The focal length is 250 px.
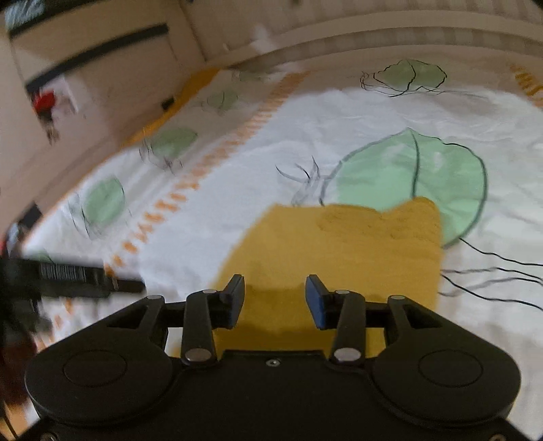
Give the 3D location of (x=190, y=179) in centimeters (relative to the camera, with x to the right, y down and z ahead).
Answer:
(-18.0, -9.4, 51.8)

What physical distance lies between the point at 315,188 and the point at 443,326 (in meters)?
0.31

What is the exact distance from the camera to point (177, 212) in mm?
432

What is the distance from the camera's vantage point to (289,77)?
32.35 inches

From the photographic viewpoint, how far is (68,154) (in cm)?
62.6

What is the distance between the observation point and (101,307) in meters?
0.30

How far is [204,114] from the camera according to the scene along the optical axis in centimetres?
72.2

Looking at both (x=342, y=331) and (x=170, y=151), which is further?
(x=170, y=151)

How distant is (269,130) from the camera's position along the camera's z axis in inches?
22.41

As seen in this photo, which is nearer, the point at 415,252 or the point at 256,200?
the point at 415,252

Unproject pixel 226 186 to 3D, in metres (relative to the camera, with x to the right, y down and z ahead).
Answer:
(-0.085, -0.066, 0.441)

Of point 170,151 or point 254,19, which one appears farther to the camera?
point 254,19

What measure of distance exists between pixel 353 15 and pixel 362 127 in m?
0.64

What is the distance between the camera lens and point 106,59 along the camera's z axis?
66.8 centimetres

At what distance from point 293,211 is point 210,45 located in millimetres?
1136

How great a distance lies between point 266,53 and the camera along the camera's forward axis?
903mm

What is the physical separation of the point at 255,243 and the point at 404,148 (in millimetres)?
263

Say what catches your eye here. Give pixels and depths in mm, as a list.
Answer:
- dark handle [94, 55]: 613 mm
